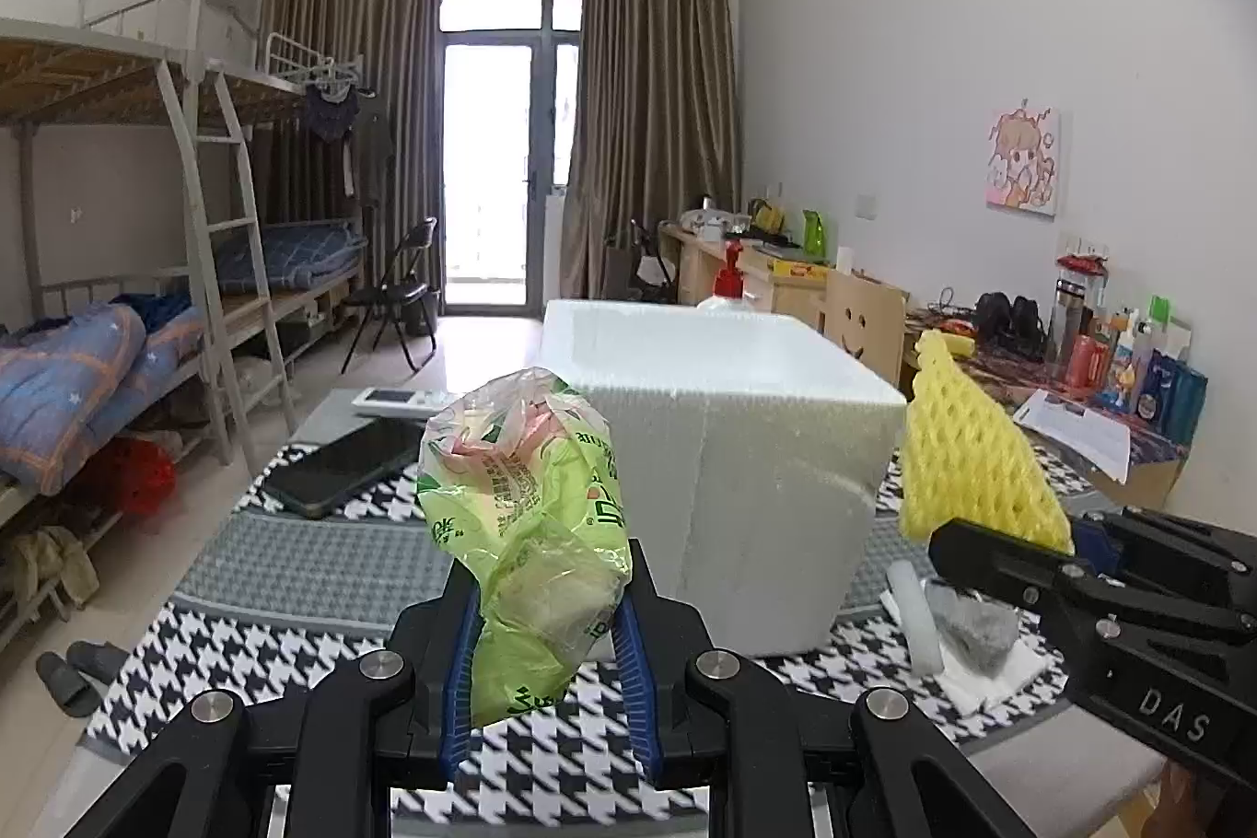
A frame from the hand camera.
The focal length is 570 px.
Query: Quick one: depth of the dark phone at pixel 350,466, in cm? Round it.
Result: 47cm
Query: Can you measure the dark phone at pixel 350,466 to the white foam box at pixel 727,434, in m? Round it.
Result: 0.34m
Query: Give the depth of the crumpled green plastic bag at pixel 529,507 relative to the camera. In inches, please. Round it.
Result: 4in
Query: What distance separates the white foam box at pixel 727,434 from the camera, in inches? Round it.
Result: 9in
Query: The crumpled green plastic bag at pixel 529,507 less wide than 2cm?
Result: no
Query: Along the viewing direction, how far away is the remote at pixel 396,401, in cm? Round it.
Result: 58cm
